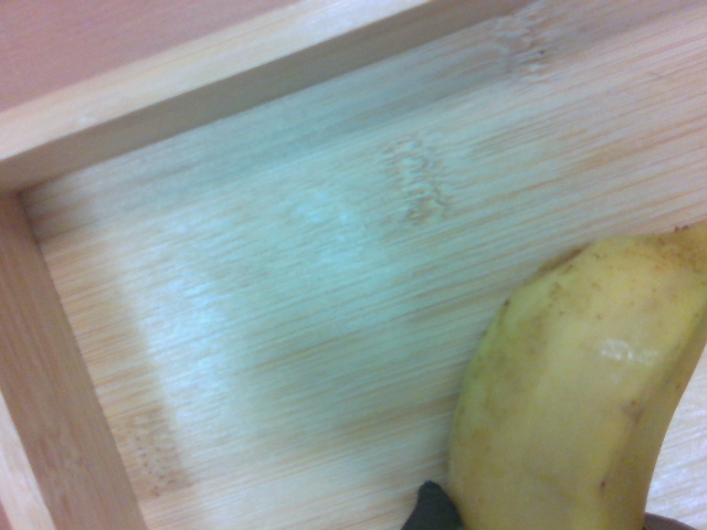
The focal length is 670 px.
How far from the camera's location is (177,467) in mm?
149

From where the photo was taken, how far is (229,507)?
0.149 m

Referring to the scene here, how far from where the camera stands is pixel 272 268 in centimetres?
14.5

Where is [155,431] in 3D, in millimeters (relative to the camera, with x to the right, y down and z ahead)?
(-44, 38, 149)

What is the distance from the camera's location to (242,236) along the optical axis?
145mm

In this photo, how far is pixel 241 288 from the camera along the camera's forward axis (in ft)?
0.480

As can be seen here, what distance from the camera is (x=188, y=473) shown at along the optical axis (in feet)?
0.489

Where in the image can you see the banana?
(563, 398)

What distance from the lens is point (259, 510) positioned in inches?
5.85

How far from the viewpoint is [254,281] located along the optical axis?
14.6cm
